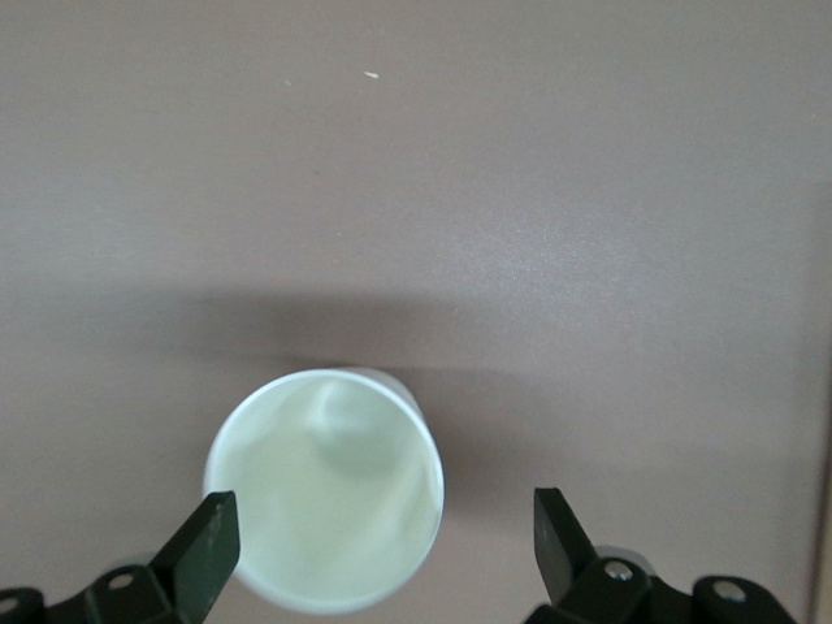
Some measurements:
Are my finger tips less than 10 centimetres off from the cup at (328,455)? Yes
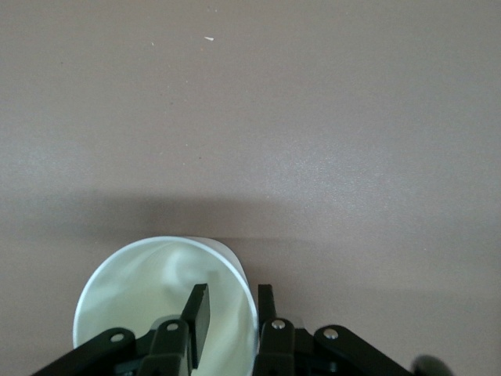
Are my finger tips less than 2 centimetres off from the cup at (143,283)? No
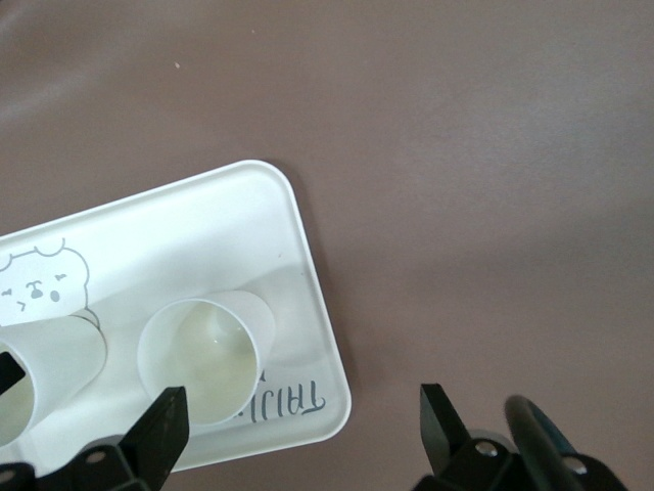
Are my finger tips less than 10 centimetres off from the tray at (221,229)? No
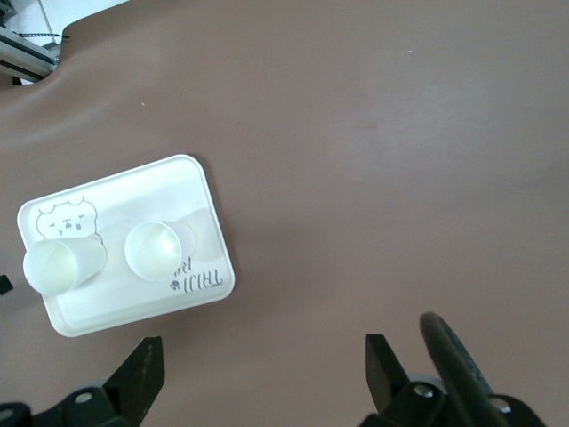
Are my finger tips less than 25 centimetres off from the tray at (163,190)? No
